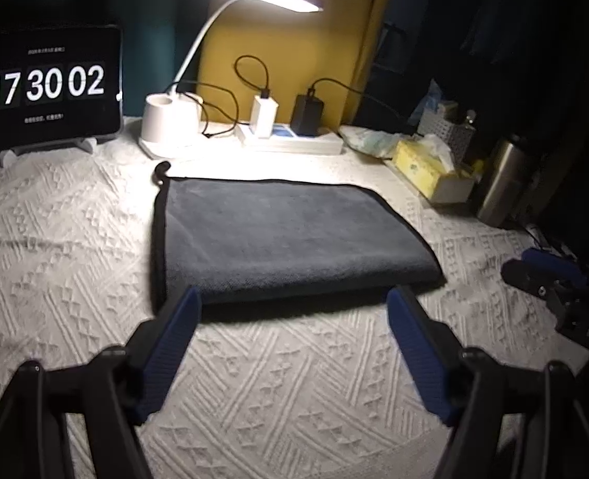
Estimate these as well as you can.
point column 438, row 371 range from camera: 7.4 centimeters
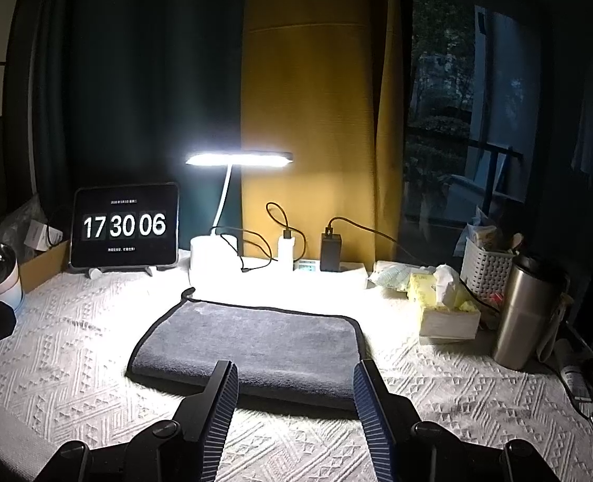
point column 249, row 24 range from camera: 52.8 centimeters
